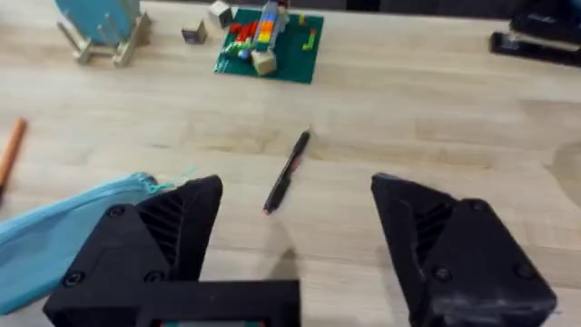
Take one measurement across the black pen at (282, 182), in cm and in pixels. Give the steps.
Real size ≈ 13.5 cm
Edges: (267, 214), (309, 129)
Size in the image = √((309 − 267)² + (214 − 129)²) = 95 px
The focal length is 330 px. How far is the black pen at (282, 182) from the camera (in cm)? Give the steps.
Depth = focal length × real size ÷ size in the image = 330 × 13.5 ÷ 95 = 46.9 cm
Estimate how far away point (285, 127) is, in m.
0.487
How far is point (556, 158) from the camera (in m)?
0.456
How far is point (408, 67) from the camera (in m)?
0.540
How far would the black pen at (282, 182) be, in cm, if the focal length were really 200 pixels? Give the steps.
Depth = focal length × real size ÷ size in the image = 200 × 13.5 ÷ 95 = 28.4 cm
